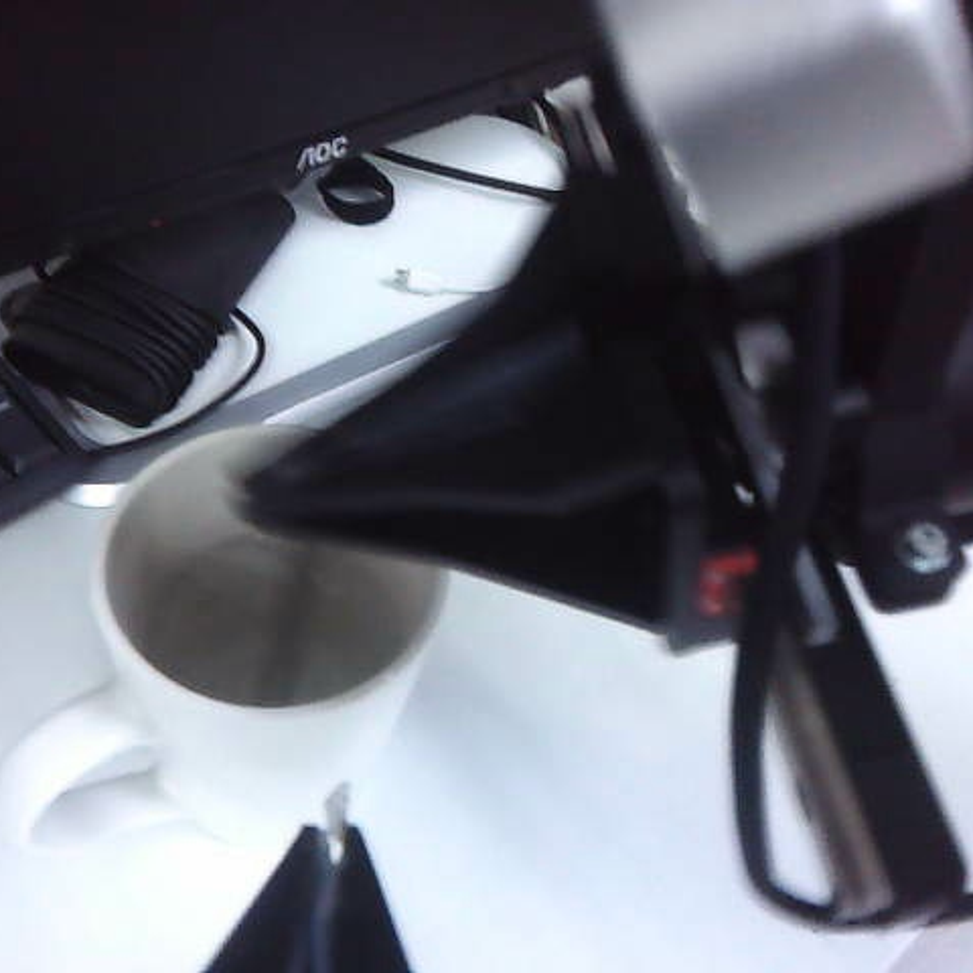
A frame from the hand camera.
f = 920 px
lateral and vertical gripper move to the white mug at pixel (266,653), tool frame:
Left 4.1 cm, then down 10.3 cm.
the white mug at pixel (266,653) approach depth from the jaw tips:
15.8 cm.
